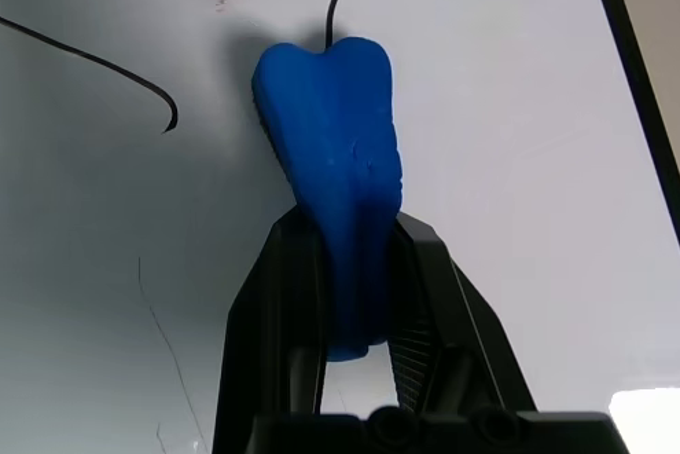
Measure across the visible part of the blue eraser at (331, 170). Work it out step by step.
True size ≈ 6.9 cm
Edge pixels: (319, 54), (351, 358)
Size in pixels = √((351 - 319)² + (358 - 54)²) = 306 px
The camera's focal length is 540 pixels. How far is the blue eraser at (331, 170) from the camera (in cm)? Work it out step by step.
Depth = focal length × true size / size in pixels = 540 × 6.9 / 306 = 12.2 cm
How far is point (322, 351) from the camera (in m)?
0.083
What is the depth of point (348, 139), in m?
0.122
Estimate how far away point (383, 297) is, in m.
0.119
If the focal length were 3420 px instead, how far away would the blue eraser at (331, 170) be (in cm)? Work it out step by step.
Depth = focal length × true size / size in pixels = 3420 × 6.9 / 306 = 77.1 cm
